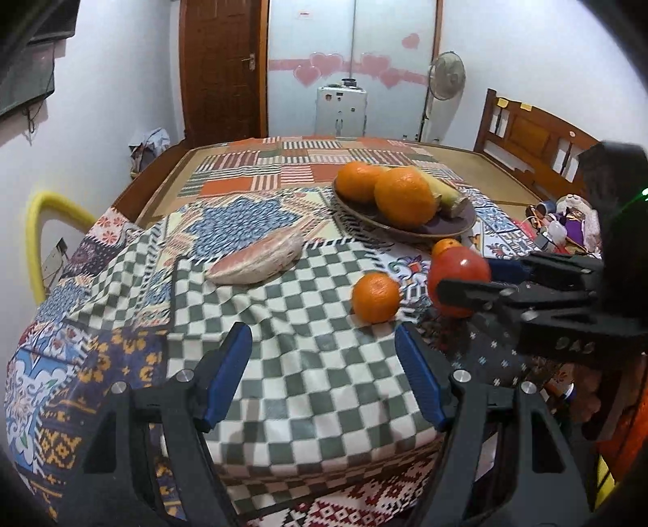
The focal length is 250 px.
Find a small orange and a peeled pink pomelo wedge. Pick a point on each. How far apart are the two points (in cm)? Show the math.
Small orange: pixel (374, 295), depth ≈ 17.0 cm
Peeled pink pomelo wedge: pixel (253, 264), depth ≈ 20.4 cm
Difference in the image plane ≈ 9.7 cm
Depth difference = 20.4 - 17.0 = 3.4 cm
Distance = sqrt(difference in the image plane^2 + depth difference^2) = sqrt(9.7^2 + 3.4^2) = 10.3 cm
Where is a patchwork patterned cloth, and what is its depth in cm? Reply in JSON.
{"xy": [325, 414], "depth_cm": 12.8}
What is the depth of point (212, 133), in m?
2.28
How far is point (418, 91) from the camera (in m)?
1.79
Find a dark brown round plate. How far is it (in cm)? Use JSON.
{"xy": [440, 227], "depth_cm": 27.2}
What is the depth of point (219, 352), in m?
0.09
